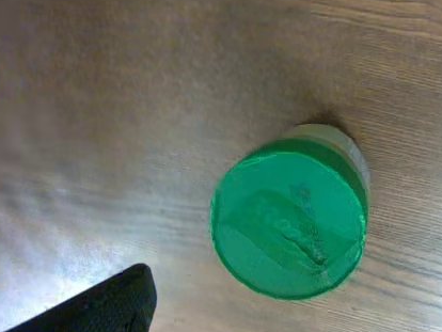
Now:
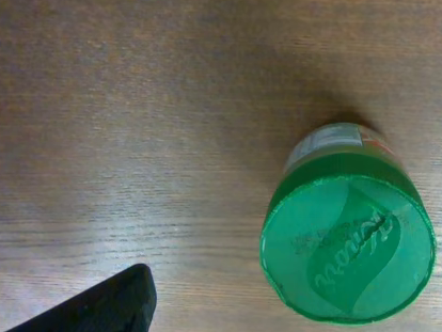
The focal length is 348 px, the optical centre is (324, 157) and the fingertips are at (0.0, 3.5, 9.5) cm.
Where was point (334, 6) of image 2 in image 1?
[415, 43]
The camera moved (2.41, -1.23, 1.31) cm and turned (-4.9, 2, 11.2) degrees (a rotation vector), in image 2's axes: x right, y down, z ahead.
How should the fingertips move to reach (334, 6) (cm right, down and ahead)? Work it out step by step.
Match in image 1: (415, 43)
Lens distortion: small
Without the rotation = (415, 43) rotated by (4.9, -2, -11.2) degrees = (378, -5)
Shift in x = 378 - 334 = 44 px
Pixels from centre = 378 - 324 = 54 px
Depth = (focal length * move right - pixels from centre * move ahead) / shift = (348 * 2.41 - 54 * 1.31) / 44 = (838.68 - 70.74) / 44 = 767.94 / 44 = 17.5 cm
Right of the camera = (x - centre x) * depth / focal length = (334 - 324) * 17.5 / 348 = 0.5 cm
Down from the camera = (y - centre y) * depth / focal length = (6 - 157) * 17.5 / 348 = -7.6 cm
Offset = (right, down, depth) - fingertips = (0.5, -7.6, 17.5) - (0.0, 3.5, 9.5) = (0.5, -11.1, 8.0) cm
Between the fingers? no
